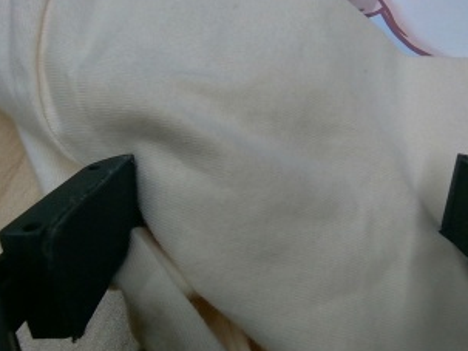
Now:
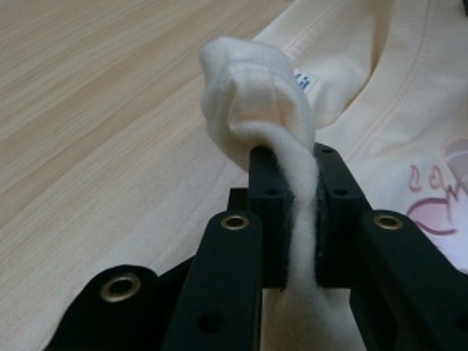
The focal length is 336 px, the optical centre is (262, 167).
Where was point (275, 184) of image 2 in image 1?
on the gripper
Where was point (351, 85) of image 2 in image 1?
out of view
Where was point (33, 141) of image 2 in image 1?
out of view
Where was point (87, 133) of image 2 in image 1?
out of view
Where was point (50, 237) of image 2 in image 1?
out of view
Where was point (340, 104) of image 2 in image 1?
out of view
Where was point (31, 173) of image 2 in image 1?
out of view
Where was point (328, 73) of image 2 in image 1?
out of view
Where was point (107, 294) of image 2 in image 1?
on the gripper
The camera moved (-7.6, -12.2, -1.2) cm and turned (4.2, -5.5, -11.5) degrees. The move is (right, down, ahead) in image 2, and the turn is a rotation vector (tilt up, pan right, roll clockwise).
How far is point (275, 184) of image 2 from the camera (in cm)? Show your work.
In image 1: it moves with the camera, so can't triangulate
Depth ~ 8.5 cm
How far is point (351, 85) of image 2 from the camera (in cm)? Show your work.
In image 1: out of view, so can't triangulate
Depth ~ 17.6 cm
